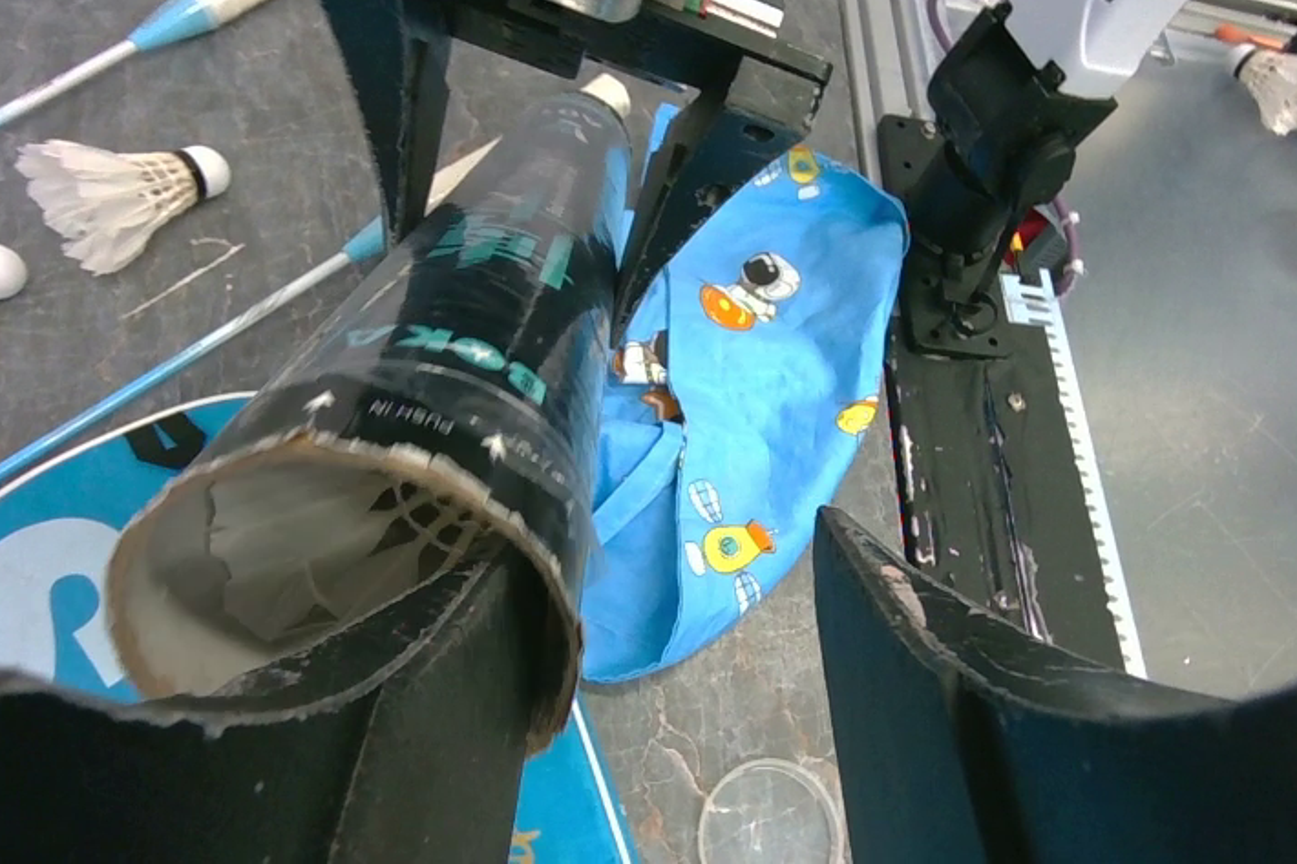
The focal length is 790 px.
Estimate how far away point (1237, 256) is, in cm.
59.7
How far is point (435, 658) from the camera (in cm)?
8.2
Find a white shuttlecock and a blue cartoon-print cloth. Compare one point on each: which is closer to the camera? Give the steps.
White shuttlecock: at (110, 196), depth ~ 36.6 cm
Blue cartoon-print cloth: at (738, 402), depth ~ 41.7 cm
Comparison: 36.6 < 41.7
Closer: white shuttlecock
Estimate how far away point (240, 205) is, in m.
0.434
